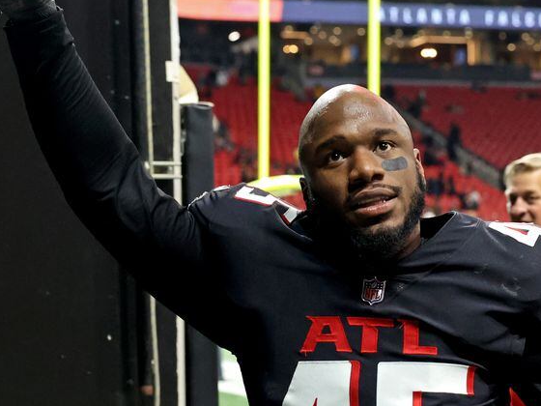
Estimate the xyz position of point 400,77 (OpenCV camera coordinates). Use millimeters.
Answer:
(4328, -4172, 36801)

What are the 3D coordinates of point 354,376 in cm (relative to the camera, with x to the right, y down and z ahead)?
(14, 28, 182)

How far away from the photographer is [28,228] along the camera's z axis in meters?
2.70

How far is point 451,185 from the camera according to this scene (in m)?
28.8

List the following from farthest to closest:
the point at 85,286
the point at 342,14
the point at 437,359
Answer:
the point at 342,14
the point at 85,286
the point at 437,359

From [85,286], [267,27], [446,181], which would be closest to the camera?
[85,286]

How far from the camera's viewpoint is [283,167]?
2851 centimetres

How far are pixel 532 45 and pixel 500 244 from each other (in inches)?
1702

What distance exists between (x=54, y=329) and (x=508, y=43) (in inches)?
1664

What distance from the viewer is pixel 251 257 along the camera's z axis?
1.96 metres

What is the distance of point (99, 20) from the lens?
9.15 feet

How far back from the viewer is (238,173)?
27.9 metres

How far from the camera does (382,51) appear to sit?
41.8 metres

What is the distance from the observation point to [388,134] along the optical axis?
6.14ft

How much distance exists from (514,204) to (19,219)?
6.75ft

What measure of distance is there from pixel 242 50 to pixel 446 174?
33.0 feet

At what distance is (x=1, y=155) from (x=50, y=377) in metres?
0.54

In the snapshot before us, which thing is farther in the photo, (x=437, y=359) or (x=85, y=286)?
(x=85, y=286)

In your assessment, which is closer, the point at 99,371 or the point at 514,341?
the point at 514,341

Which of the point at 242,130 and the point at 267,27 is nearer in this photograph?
the point at 267,27

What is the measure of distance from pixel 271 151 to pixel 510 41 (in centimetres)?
1627

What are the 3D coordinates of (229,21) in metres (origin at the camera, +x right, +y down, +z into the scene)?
(-1.35, -5.99, 36.89)

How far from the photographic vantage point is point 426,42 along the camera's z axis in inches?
1733
